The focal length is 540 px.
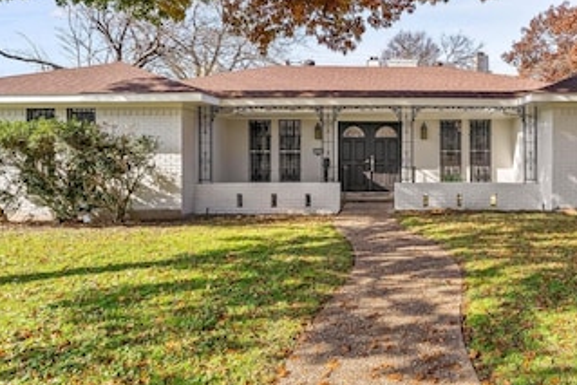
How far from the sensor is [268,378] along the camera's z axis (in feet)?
13.6

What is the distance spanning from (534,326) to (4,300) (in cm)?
547

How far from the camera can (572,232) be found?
947cm

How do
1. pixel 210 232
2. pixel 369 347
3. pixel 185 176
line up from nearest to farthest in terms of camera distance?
pixel 369 347 → pixel 210 232 → pixel 185 176

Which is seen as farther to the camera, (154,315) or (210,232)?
(210,232)

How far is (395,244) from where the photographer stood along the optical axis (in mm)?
8971

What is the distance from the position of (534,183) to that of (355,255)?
6870 mm

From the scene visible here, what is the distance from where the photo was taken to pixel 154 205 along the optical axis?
13.5 m

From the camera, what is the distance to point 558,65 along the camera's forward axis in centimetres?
2310

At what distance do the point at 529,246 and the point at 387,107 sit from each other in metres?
6.22

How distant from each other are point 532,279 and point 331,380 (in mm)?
3438

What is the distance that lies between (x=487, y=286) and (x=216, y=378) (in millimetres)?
3394

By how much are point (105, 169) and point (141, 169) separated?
78 cm

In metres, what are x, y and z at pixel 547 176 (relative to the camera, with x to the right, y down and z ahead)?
(6.39, -0.38, 12.55)

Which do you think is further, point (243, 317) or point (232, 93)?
point (232, 93)

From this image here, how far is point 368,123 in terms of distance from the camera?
16.3 meters

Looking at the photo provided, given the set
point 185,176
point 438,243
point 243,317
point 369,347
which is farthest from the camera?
point 185,176

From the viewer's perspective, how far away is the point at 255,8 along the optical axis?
8.71 meters

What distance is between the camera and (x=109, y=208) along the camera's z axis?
12600mm

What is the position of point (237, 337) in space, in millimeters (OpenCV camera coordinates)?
(-397, 1238, 4999)

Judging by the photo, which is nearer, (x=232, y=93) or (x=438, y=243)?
(x=438, y=243)

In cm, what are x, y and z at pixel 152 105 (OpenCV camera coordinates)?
(-302, -205, 1316)

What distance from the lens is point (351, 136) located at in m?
16.4
